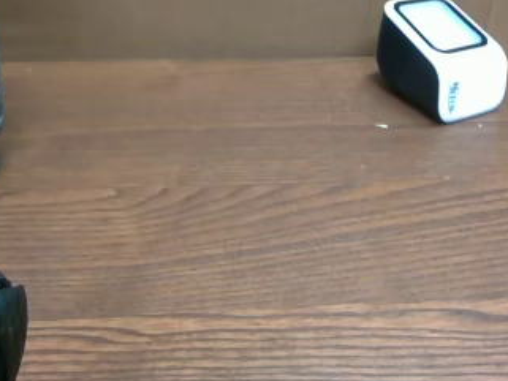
**Question:** gap between jaw tips and the white barcode scanner? Round it.
**Answer:** approximately 0.42 m

